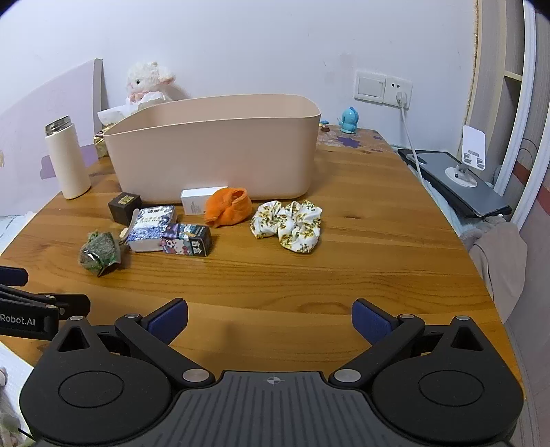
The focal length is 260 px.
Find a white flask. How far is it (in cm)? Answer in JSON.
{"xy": [67, 160], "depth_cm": 31.8}
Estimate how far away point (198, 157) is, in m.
0.271
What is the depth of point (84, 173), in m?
0.365
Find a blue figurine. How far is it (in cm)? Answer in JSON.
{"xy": [349, 120], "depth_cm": 56.5}
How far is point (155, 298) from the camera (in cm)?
21.3
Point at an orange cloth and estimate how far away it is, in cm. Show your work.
Position in the image: (227, 206)
Edge pixels: (204, 210), (251, 203)
Apparent span = sqrt((251 - 204)**2 + (210 - 203)**2) = 48 px
True span ~ 5.4 cm
Distance from the camera = focal length * true span / apparent span = 260 * 5.4 / 48 = 29.2 cm
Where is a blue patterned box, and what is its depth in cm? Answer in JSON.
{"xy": [151, 227], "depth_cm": 25.9}
